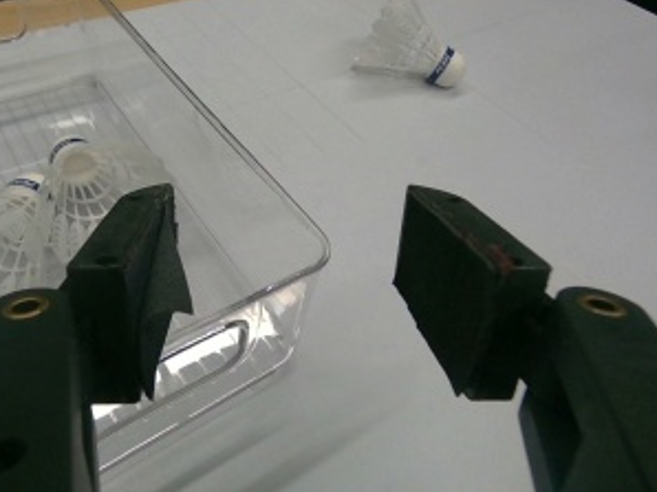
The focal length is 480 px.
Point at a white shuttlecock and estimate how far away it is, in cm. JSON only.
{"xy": [402, 51], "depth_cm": 34.4}
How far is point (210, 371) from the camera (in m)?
0.205
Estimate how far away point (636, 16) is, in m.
0.473
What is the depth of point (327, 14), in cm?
42.5
